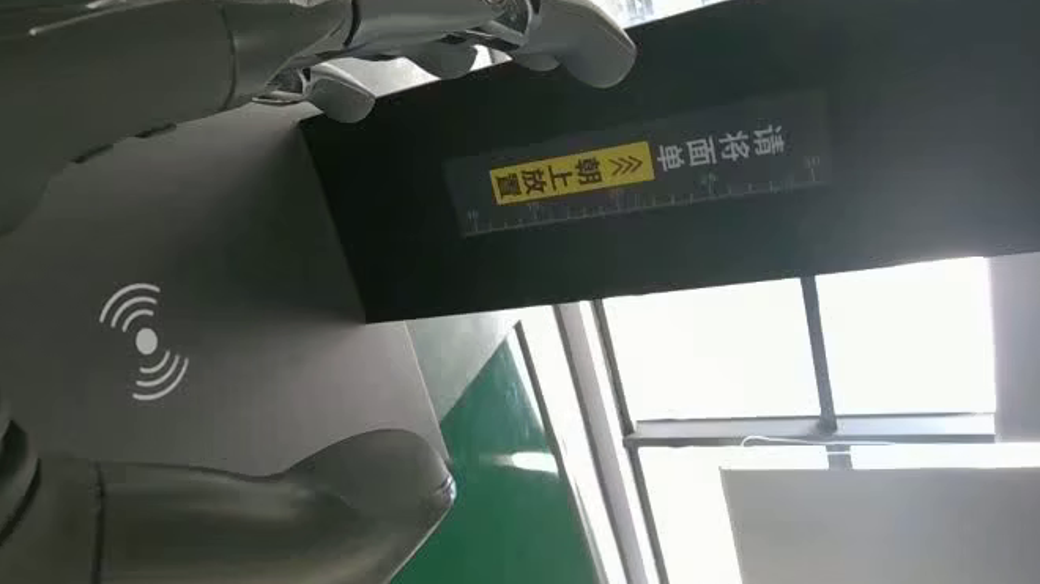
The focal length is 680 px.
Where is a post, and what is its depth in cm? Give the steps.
Pixel: (670, 200)
Endpoints: (710, 7), (783, 277)
Size in pixels = sqrt((783 - 710)^2 + (277 - 7)^2) = 280 px
Physical size ≈ 14.5 cm
Depth = focal length * physical size / size in pixels = 680 * 14.5 / 280 = 35.2 cm
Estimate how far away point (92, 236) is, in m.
0.313
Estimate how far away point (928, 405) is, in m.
1.586
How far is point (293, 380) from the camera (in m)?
0.415
